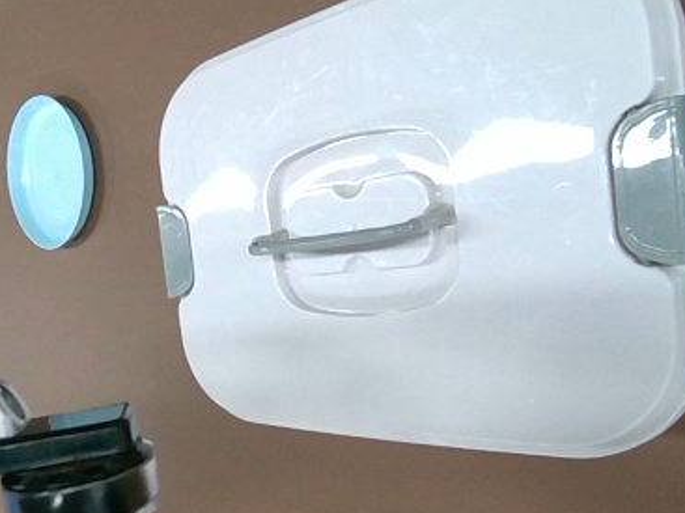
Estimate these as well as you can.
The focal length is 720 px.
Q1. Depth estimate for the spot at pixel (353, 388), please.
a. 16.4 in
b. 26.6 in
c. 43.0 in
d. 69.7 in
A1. a

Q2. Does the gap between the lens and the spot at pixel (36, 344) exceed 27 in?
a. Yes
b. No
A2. a

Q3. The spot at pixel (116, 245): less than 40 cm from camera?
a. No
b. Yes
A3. a

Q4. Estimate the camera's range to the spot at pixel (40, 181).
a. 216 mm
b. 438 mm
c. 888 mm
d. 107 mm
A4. c

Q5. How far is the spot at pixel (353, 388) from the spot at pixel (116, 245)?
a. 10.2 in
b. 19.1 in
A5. b

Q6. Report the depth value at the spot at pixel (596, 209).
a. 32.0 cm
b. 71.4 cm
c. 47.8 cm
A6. a

